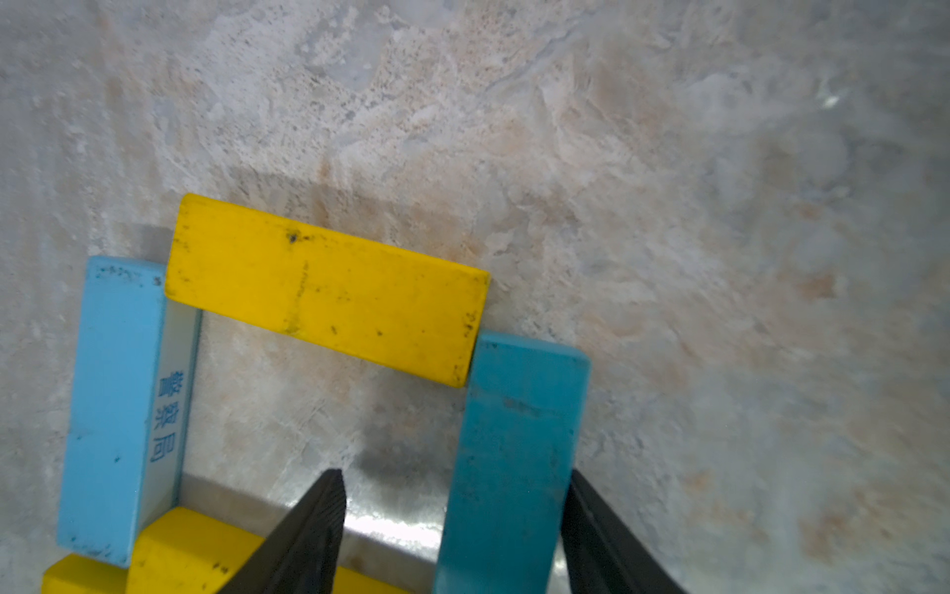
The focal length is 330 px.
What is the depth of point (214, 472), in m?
0.113
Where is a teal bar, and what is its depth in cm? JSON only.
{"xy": [513, 463], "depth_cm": 8.6}
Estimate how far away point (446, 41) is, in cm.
10.0
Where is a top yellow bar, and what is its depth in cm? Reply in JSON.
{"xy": [324, 287], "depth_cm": 9.1}
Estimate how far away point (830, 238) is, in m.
0.089
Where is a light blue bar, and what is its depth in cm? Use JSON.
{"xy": [118, 406], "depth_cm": 10.1}
